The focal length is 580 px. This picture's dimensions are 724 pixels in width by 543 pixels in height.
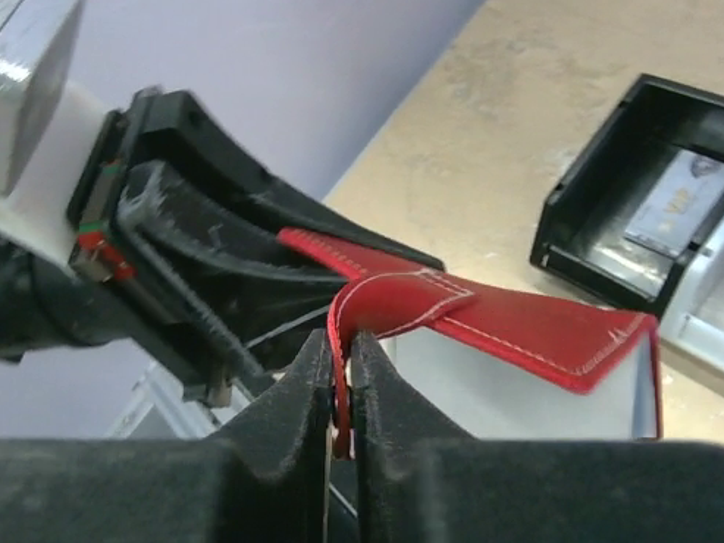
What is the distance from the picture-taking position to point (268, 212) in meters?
0.20

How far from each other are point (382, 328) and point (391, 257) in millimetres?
51

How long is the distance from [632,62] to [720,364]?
0.33m

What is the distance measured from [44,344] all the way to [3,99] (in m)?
0.12

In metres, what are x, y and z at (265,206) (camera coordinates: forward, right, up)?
(0.201, -0.034, 0.023)

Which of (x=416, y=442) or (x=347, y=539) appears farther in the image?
(x=347, y=539)

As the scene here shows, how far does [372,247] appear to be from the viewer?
21.1 cm

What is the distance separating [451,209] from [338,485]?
11.97 inches

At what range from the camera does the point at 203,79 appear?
1.839 ft

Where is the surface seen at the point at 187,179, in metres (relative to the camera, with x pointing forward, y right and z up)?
(0.191, -0.058, 0.031)

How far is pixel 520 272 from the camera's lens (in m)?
0.56

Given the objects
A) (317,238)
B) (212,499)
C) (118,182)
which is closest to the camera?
(212,499)

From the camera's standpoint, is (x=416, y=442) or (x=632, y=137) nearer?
(x=416, y=442)

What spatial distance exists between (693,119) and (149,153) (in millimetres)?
470

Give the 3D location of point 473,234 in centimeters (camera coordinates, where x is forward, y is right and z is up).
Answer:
(59.4, 11.4, 3.8)

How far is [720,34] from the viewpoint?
561 mm

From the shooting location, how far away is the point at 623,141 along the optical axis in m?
0.51

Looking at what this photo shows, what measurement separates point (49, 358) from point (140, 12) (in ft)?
1.19

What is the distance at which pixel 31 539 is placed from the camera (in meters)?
0.03

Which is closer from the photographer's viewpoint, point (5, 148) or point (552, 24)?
point (5, 148)

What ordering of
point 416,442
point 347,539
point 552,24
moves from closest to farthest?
point 416,442 → point 347,539 → point 552,24

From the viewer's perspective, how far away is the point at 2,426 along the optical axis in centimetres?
59.6

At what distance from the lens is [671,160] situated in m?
0.53
